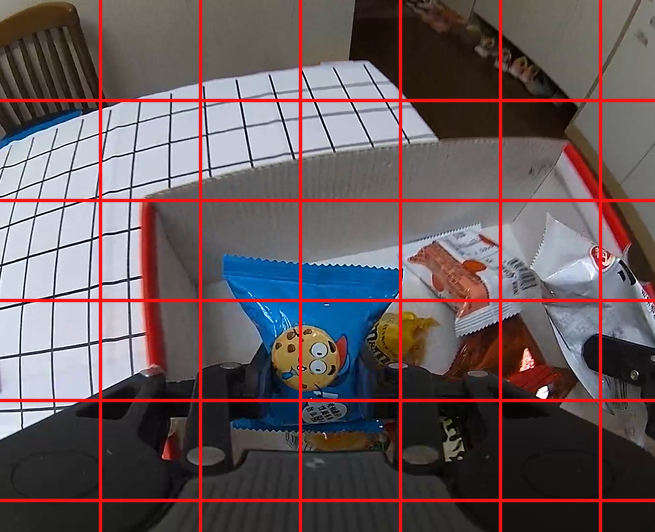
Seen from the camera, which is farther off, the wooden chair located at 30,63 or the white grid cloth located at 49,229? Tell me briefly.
The wooden chair is more distant.
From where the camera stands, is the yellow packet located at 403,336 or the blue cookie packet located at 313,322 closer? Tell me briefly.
Going with the blue cookie packet.
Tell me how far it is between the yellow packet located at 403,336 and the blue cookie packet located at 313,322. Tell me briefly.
approx 9.8 cm
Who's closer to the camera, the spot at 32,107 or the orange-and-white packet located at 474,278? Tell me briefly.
The orange-and-white packet located at 474,278 sits closer.
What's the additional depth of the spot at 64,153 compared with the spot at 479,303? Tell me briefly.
I'd say 10.4 cm.
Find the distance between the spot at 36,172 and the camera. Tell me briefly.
30.4 cm from the camera.
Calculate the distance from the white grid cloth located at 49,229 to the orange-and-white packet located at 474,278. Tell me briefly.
approx 36.7 cm
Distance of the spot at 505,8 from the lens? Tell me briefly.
Its depth is about 156.0 cm.
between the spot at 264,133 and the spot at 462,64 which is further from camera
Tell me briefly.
The spot at 462,64 is more distant.
